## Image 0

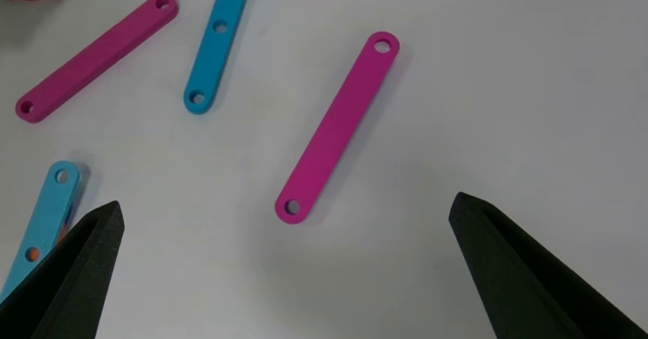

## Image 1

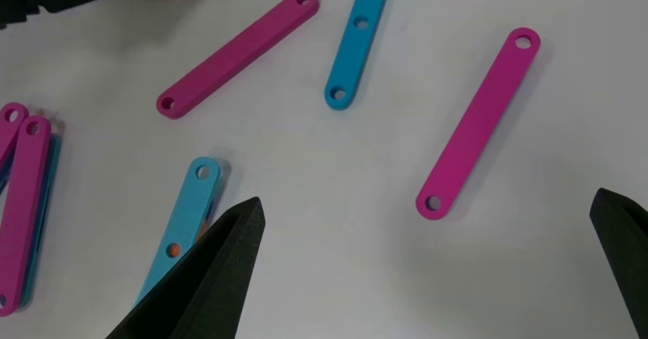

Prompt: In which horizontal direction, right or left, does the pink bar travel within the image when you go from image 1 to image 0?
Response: Left.

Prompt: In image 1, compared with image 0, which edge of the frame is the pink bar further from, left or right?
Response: Left.

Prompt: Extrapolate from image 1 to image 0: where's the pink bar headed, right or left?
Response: Left.

